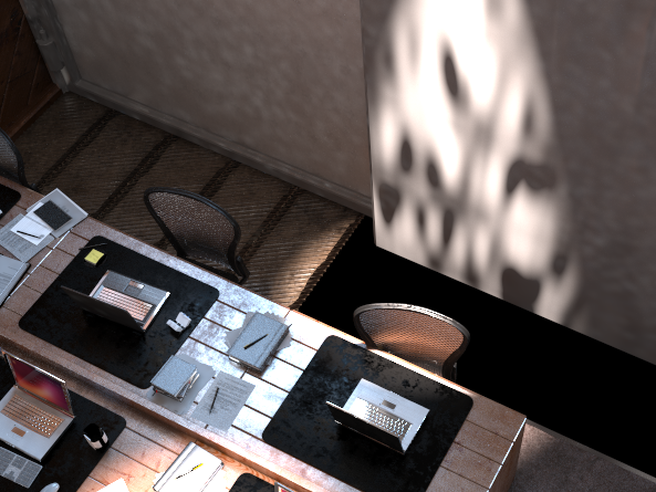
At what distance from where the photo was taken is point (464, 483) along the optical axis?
4546mm

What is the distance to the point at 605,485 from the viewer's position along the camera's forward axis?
524 cm

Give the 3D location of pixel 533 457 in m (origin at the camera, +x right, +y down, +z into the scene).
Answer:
(1.15, 1.18, 5.37)

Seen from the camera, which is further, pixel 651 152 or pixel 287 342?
pixel 287 342

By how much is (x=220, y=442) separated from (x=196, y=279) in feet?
3.43

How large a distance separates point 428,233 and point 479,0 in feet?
5.91

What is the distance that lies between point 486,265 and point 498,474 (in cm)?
150

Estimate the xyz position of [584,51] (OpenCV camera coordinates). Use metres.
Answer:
(1.10, -0.83, 4.17)

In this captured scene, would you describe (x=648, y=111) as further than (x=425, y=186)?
No

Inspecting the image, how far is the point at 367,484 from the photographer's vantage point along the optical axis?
458 cm

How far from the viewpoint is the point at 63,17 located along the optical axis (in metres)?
6.83

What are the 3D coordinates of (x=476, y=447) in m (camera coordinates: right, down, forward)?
(0.71, 0.97, 4.66)

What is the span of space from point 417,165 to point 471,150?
0.42m

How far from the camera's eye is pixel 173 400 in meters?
4.94

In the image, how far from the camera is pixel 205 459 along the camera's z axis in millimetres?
4675

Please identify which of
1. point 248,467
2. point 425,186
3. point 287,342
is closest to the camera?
point 248,467

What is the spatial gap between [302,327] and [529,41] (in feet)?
6.13

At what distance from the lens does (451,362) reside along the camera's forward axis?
4941 millimetres

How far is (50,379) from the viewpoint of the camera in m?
4.75

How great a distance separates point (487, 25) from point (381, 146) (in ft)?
3.97

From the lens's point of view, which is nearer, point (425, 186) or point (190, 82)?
point (425, 186)

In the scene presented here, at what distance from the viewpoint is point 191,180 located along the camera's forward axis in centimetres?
681

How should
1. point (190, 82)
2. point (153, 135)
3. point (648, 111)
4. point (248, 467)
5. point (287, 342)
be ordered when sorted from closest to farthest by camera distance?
point (648, 111) < point (248, 467) < point (287, 342) < point (190, 82) < point (153, 135)
